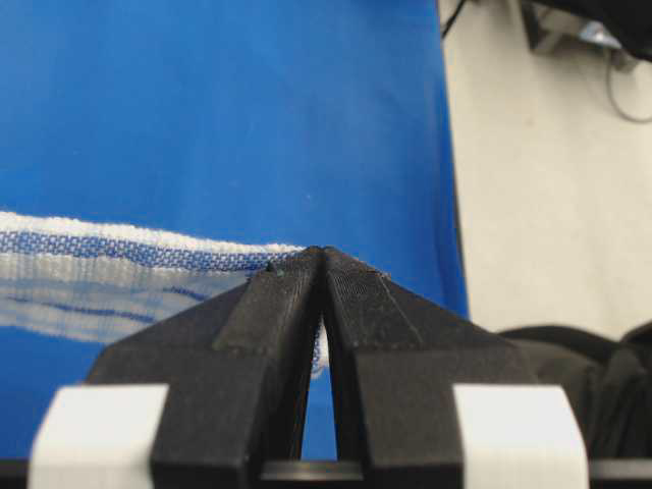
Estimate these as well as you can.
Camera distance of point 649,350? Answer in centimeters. About 79.3 centimeters.
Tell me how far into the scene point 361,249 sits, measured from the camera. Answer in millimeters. About 392 millimeters.
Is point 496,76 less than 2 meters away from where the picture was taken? Yep.
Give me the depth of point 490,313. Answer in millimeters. About 1324 millimeters.
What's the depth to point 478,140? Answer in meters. About 1.505 meters.
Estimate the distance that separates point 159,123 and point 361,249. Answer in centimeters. About 13.9 centimeters.
